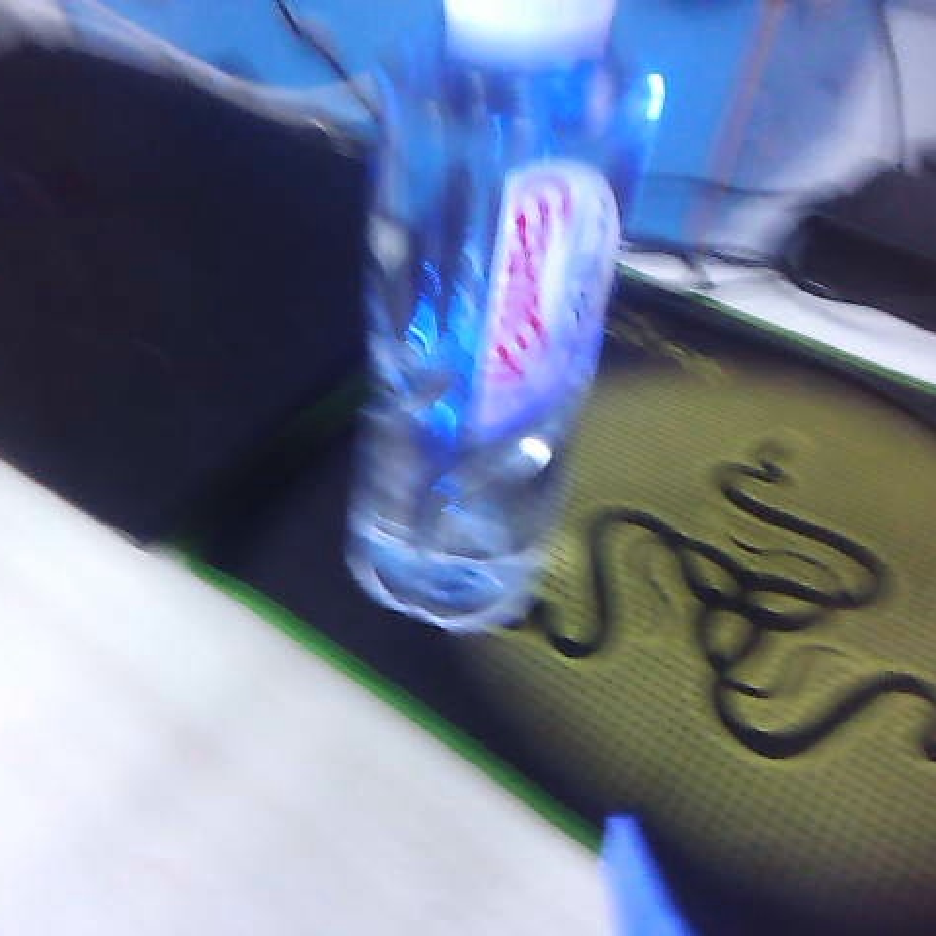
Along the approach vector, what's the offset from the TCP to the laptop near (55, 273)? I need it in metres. 0.288
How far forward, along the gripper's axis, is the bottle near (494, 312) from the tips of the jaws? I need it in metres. 0.121
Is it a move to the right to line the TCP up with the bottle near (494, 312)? Yes.
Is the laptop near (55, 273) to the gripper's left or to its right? left
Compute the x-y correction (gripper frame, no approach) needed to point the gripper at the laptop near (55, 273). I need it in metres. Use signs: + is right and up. (-0.122, -0.042)
